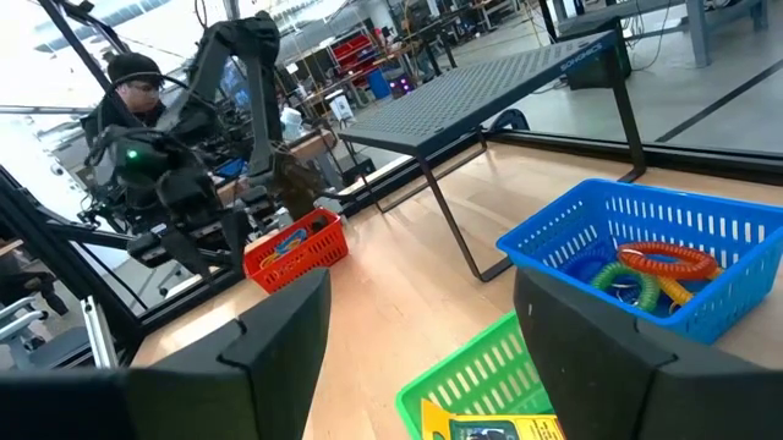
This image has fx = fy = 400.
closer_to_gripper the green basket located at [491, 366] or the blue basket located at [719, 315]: The green basket.
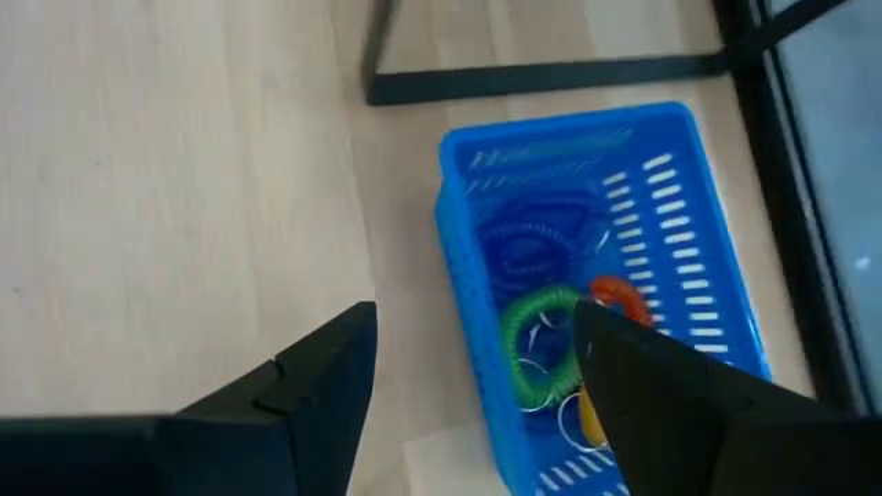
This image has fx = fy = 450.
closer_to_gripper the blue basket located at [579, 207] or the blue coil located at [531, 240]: The blue coil.
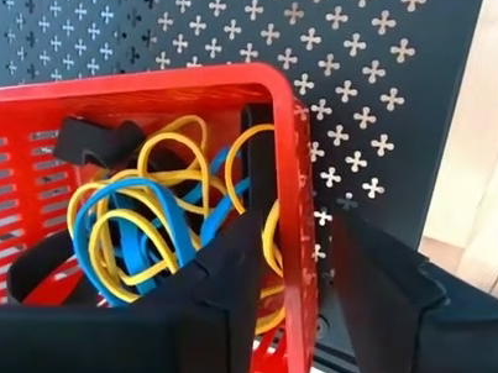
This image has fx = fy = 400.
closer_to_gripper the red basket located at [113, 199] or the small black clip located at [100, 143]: The red basket.
